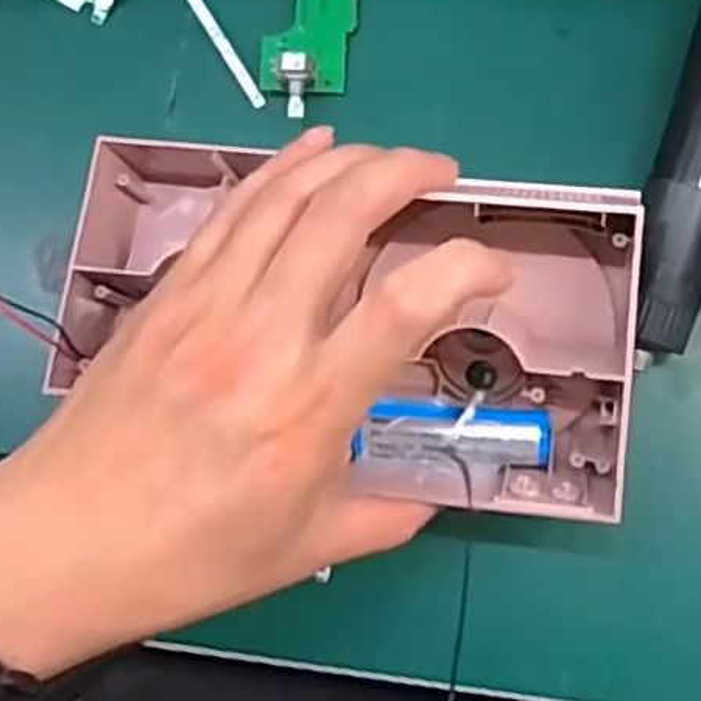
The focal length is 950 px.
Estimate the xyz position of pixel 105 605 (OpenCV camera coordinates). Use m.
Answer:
(-0.061, 0.062, 0.265)

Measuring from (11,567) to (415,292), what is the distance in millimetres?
126

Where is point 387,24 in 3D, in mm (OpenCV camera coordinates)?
(16, -148, 412)

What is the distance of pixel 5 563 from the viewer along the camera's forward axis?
271mm

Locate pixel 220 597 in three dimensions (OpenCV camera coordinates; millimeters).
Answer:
(-33, 64, 276)

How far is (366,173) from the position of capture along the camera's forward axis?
27.6 centimetres

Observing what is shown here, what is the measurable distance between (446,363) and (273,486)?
98 millimetres

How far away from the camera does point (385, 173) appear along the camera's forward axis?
0.28m

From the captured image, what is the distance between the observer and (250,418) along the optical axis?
0.26m

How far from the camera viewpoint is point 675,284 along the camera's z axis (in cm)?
34.8

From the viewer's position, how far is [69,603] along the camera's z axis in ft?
0.86

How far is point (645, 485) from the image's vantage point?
0.38 meters

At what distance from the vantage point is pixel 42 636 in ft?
0.87

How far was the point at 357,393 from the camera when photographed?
253 mm

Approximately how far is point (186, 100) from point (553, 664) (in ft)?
0.92

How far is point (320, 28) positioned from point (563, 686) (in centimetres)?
28.6
